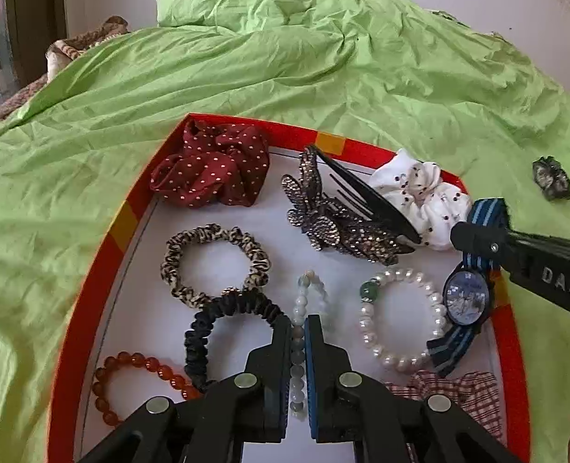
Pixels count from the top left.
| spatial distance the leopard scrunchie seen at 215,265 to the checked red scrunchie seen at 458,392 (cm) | 16 |
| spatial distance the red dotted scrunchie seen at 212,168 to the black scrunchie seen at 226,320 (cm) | 9 |
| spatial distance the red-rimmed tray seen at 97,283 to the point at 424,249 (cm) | 22 |
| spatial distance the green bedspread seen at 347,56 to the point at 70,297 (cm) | 47 |
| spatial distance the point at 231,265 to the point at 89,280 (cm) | 8 |
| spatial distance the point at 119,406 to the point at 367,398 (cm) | 12 |
